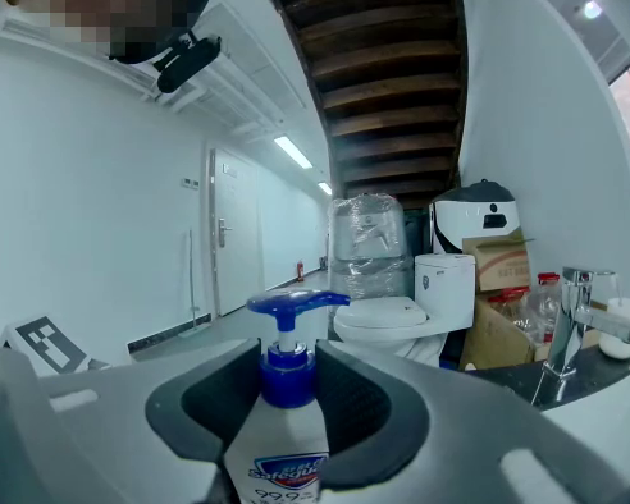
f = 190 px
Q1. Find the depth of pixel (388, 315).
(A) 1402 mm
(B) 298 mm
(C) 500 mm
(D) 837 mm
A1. D

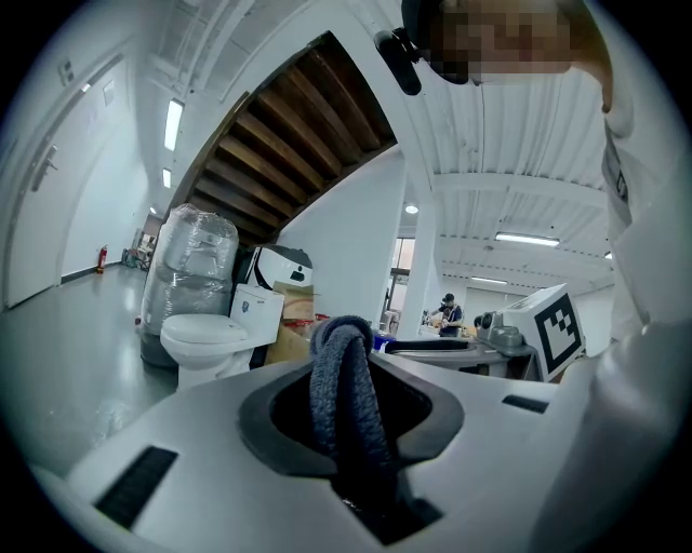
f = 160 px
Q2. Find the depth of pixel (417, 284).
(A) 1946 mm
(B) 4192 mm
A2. A

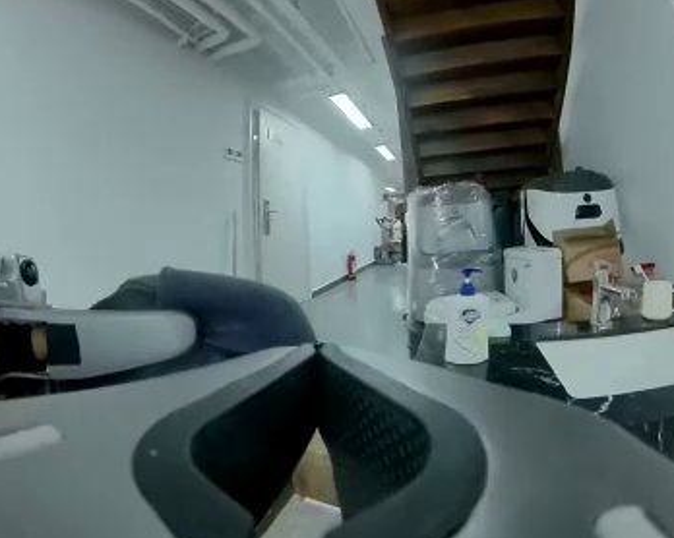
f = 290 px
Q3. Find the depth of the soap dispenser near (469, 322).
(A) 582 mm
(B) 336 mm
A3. A

